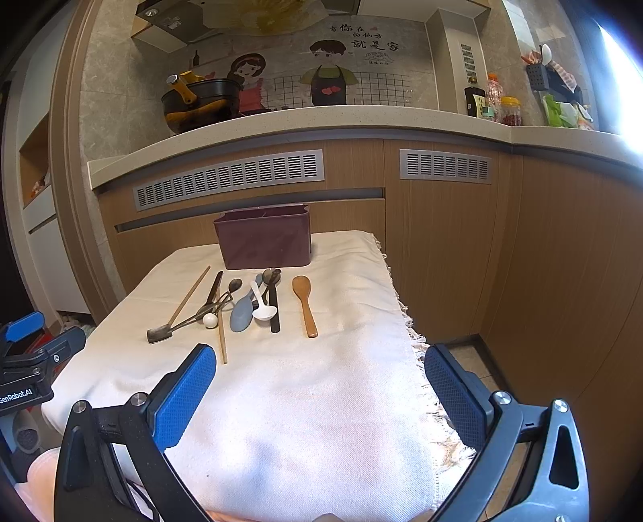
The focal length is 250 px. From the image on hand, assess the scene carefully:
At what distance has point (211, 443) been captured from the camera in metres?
0.164

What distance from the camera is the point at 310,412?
0.198 meters

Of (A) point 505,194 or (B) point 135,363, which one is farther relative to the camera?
(A) point 505,194

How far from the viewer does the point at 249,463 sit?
14.9cm

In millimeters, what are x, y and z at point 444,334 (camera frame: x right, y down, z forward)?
(450, 223, 797)

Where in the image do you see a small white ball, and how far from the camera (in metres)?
(209, 320), 0.316 metres

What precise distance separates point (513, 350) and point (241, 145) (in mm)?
984

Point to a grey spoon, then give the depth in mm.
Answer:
(241, 313), 328 mm

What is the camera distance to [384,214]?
0.612 m

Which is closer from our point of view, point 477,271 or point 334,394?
point 334,394

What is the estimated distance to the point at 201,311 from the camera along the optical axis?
0.343 meters

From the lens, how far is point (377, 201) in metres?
0.598

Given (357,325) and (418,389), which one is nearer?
(418,389)

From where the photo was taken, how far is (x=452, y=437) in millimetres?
151

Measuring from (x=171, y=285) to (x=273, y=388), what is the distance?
0.348 metres

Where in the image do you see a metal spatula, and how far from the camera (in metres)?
[160,333], 0.303 metres

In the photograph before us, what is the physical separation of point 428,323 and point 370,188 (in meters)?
0.490

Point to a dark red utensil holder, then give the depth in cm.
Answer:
[265, 239], 44.8 cm

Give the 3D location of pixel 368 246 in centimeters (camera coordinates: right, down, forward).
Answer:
(10.2, -5.4, 51.2)

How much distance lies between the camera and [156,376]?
23.2cm

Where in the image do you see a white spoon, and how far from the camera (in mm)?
[263, 309], 339 mm

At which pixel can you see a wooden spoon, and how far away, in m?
(304, 303), 0.355 m

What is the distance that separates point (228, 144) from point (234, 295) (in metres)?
0.398
